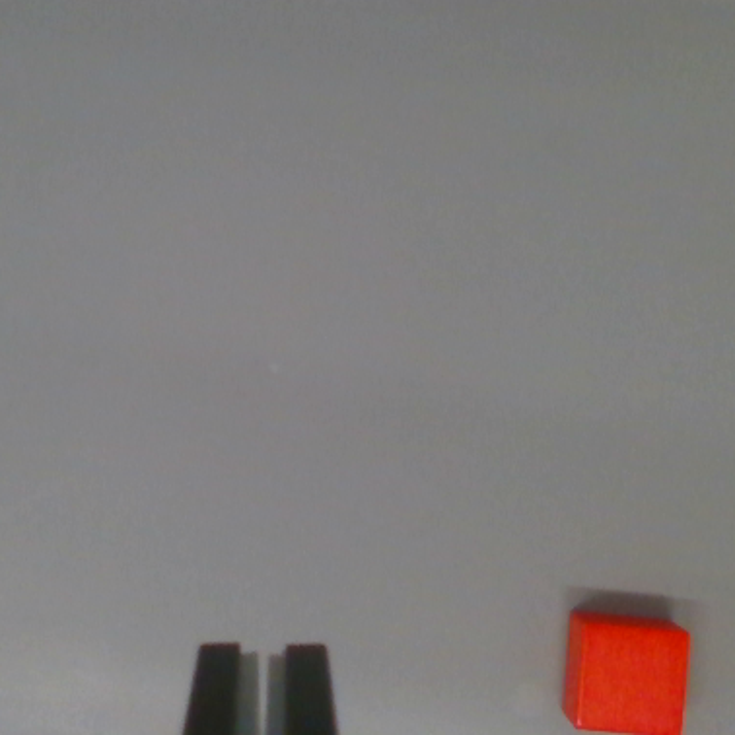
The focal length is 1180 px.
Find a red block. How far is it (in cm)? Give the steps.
Pixel: (623, 662)
Edges: (567, 669), (685, 680)
Apparent span = sqrt((685 - 567)^2 + (680 - 669)^2) = 119 px
True span ≈ 4.7 cm
Depth = focal length * true span / apparent span = 1180 * 4.7 / 119 = 46.6 cm
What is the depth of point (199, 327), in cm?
51.1
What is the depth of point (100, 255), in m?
0.511
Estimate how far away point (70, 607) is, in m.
0.506
